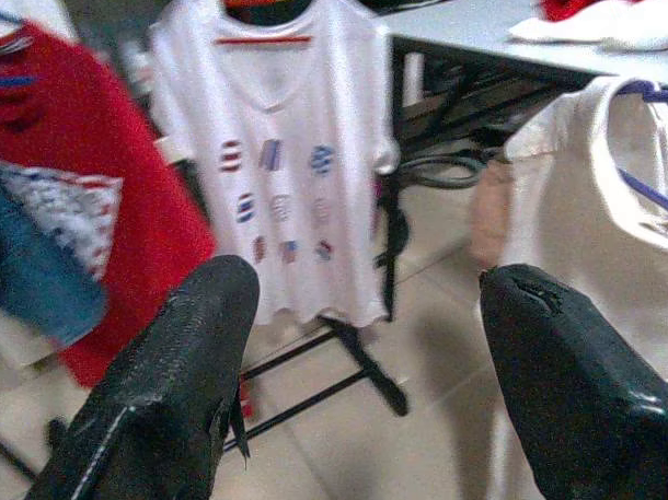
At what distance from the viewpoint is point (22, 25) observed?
0.435 m

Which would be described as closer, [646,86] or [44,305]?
[646,86]

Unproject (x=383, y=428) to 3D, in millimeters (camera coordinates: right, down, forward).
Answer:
(109, 392, 972)

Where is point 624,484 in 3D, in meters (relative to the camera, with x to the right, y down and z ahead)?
(0.039, 0.032, 0.060)

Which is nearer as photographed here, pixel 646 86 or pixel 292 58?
pixel 646 86

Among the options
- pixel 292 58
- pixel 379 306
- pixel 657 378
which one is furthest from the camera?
pixel 379 306

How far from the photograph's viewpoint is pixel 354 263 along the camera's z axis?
31.38 inches

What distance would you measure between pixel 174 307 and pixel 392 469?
3.092 feet

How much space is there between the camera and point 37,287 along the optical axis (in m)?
0.546

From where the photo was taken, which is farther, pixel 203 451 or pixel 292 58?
pixel 292 58

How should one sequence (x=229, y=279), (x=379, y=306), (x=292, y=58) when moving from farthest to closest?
(x=379, y=306) → (x=292, y=58) → (x=229, y=279)

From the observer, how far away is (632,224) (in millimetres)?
323

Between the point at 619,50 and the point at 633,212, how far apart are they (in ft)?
0.970

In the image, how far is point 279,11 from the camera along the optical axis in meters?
0.604

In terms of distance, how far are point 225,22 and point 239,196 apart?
27.7 centimetres

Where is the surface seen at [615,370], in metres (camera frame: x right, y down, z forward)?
(0.040, 0.017, 0.063)

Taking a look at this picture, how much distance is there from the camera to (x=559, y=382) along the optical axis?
7.0 cm

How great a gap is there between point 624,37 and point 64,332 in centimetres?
76.9

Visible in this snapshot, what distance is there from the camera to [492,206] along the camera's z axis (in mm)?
454

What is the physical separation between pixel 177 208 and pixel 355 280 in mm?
386

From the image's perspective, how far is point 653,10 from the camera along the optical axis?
0.514 metres

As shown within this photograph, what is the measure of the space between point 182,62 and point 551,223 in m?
0.567

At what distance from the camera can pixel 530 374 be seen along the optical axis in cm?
7.9
